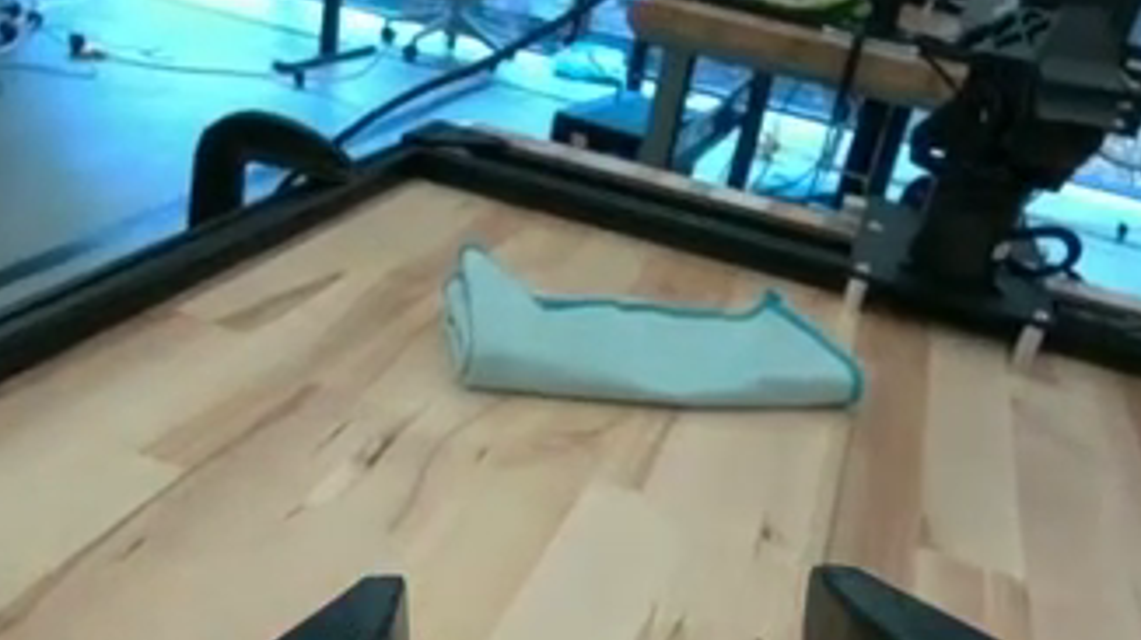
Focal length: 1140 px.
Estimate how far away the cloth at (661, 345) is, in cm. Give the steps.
Physical size ~ 20.8 cm
Edges: (445, 314), (857, 374)
Size in pixels = sqrt((857 - 445)**2 + (374 - 314)**2) = 416 px
Depth = focal length * physical size / size in pixels = 1140 * 20.8 / 416 = 57.0 cm
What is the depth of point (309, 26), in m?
4.625
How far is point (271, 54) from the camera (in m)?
4.313
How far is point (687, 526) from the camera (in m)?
0.447
